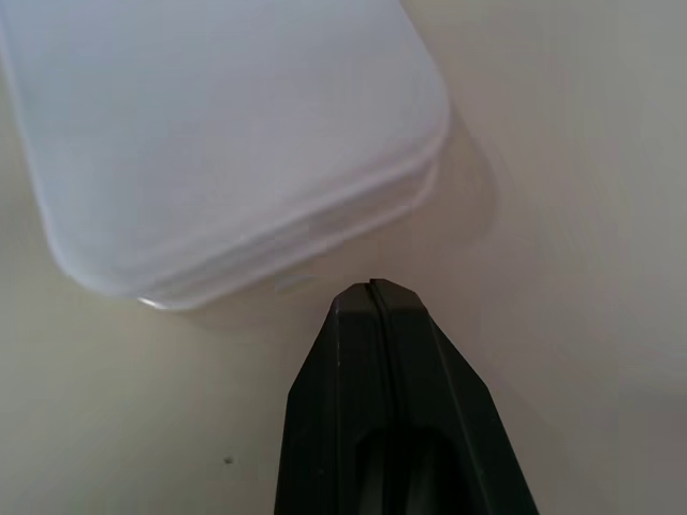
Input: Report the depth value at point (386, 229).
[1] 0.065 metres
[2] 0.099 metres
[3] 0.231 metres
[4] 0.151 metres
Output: [2] 0.099 metres
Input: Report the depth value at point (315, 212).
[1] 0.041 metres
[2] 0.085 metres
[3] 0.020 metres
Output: [2] 0.085 metres
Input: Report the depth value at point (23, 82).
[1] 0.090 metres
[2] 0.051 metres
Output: [1] 0.090 metres
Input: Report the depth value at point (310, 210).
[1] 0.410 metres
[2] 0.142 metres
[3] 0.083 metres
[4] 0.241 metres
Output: [3] 0.083 metres
